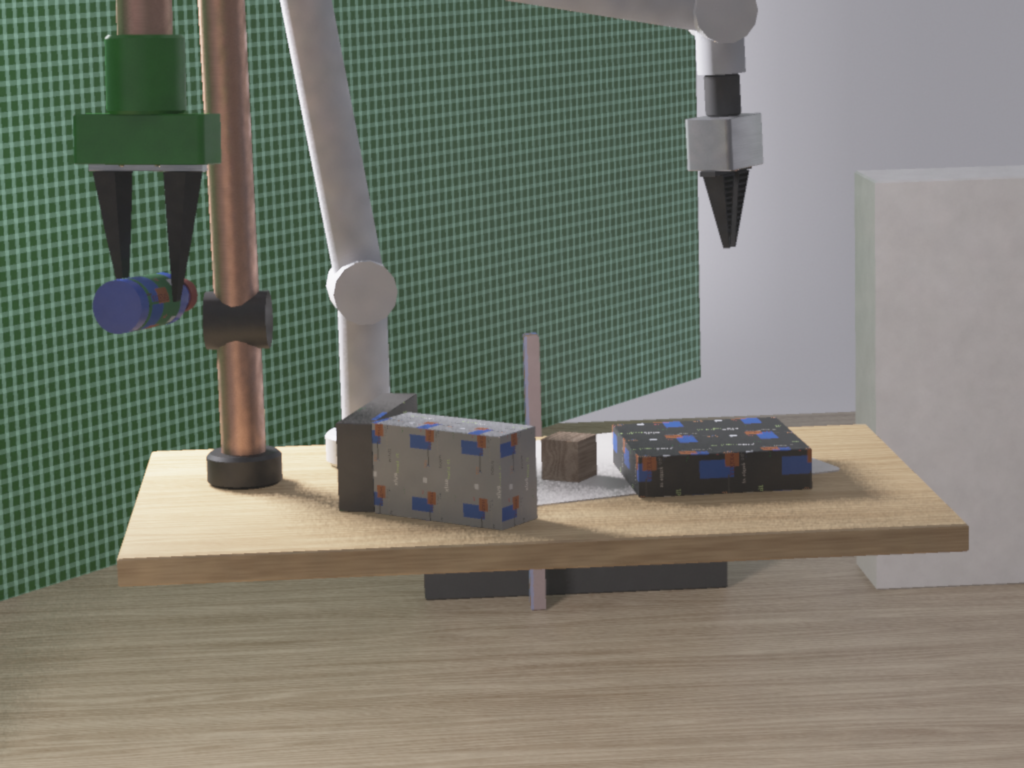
The distance between the lens and the box located at (455, 470) is 2.74 m.
The distance between the lens and the bottle located at (140, 303) is 2.33 m.
The distance from the camera to the spot at (770, 618) comes out to 5.51 m.
Of the spot at (332, 395) and the block located at (569, 456), the one farther from the camera is the spot at (332, 395).
The straight-line distance between the box located at (455, 470) and the bottle located at (140, 303) is 0.51 m.
The distance from the camera to the spot at (230, 473) is 2.94 m.
